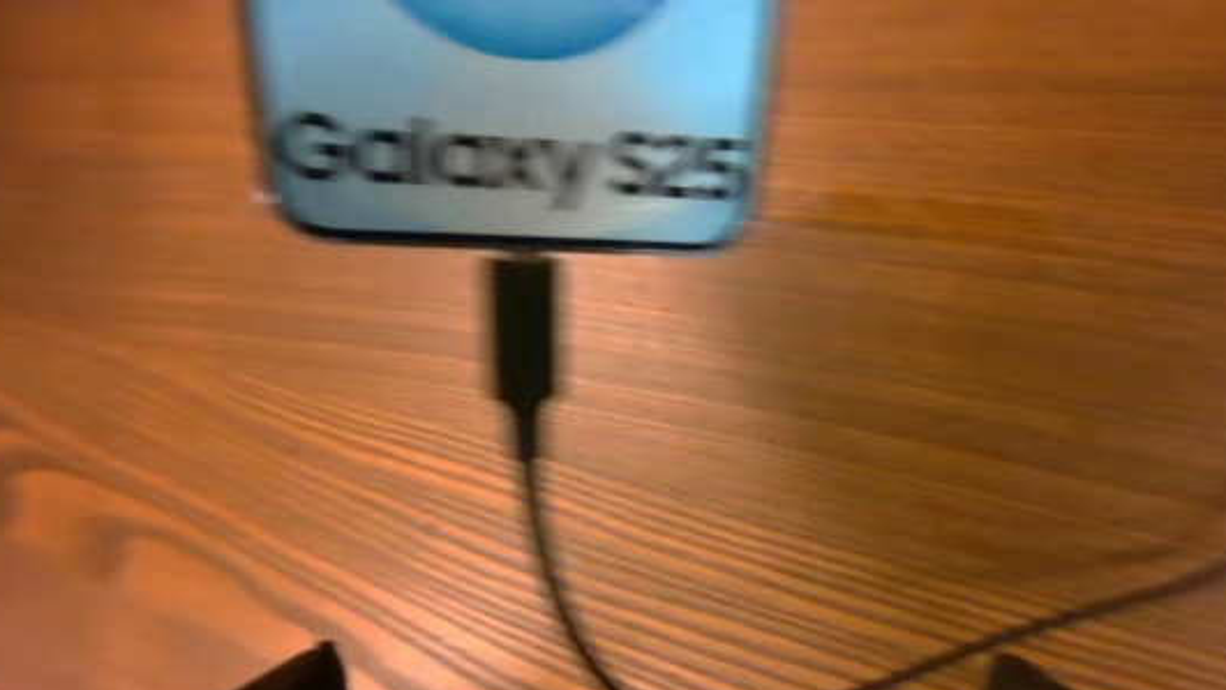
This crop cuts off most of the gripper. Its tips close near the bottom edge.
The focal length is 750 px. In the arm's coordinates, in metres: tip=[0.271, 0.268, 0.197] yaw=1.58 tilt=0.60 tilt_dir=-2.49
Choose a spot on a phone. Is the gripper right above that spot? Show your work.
Phone: at (481, 123)
Spot straight below the gripper: (871, 525)
Error right in the picture ≈ -0.022 m
Error up in the picture ≈ 0.073 m
Picture right, in the arm's axes = (cos(yaw), sin(yaw)) = (cos(1.58), sin(1.58)) = (-0.009, 1.000)
Picture up, in the arm's axes = (-sin(yaw), cos(yaw)) = (-1.000, -0.009)
Move = error right · picture right + error up · picture up = -0.022 · (-0.009, 1.000) + 0.073 · (-1.000, -0.009) = (-0.073, -0.023) m
New position = tip + move = (0.271, 0.268) + (-0.073, -0.023) = (0.198, 0.245) m
Length of the move = √((-0.073)² + (-0.023)²) = 0.077 m
Lined up (within 0.02 m)? 0.077 ≥ 0.02, so no
